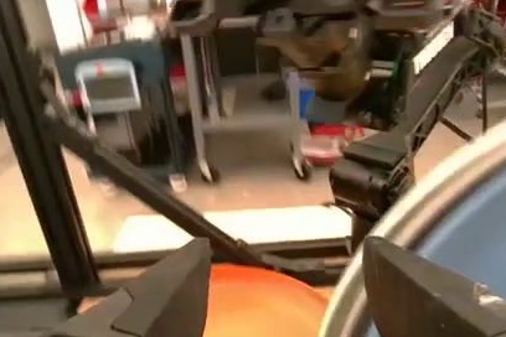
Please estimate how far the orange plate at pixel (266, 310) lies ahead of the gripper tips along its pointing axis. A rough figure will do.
Something like 25 centimetres.
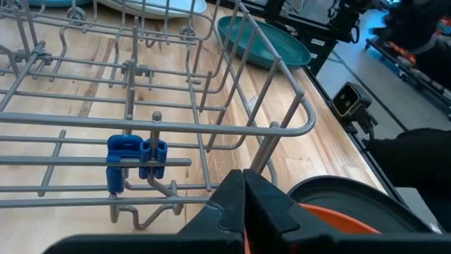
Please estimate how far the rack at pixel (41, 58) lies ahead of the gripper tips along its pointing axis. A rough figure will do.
Something like 20 centimetres.
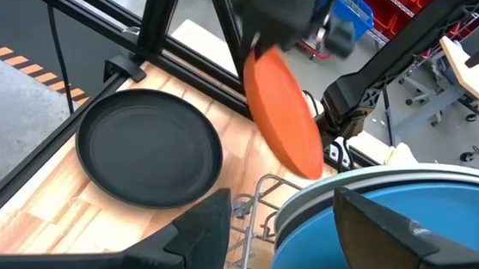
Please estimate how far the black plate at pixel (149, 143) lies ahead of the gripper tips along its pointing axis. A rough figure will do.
Something like 29 centimetres.
